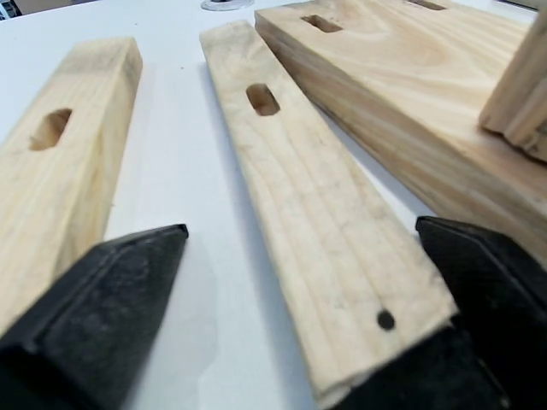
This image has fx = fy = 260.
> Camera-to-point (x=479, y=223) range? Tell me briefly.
Somewhere near 8.5 centimetres.
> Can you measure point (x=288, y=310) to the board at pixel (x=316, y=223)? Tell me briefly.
Around 2.5 centimetres.
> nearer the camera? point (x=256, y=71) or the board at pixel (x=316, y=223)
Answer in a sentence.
The board at pixel (x=316, y=223) is the nearer one.
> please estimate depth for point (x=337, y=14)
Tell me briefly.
Looks like 15.7 centimetres.
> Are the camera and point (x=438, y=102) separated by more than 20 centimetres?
no
